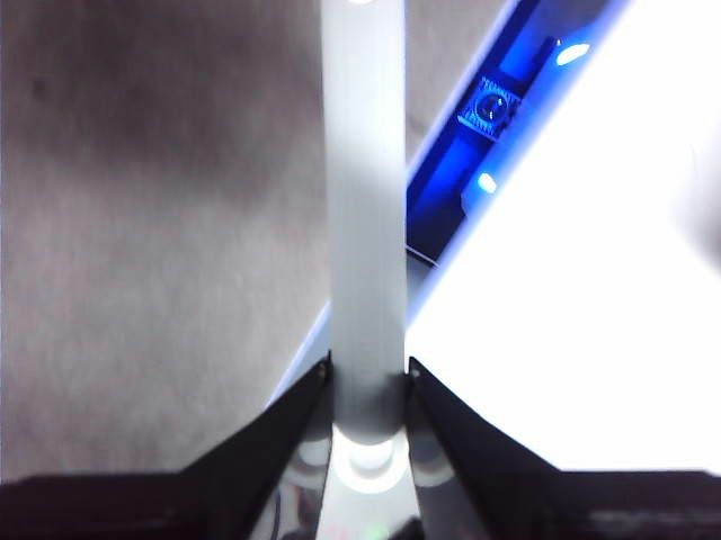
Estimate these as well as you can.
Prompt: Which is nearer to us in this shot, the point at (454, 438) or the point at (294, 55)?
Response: the point at (454, 438)

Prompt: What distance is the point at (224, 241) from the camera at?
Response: 23.4 cm

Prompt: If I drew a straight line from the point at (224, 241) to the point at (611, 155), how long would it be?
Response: 17.8 cm

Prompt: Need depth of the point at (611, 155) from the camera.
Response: 22.8 cm

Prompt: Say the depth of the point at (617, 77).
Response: 21.8 cm

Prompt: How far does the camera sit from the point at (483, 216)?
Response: 23.6 cm

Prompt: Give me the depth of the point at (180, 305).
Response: 24.3 cm

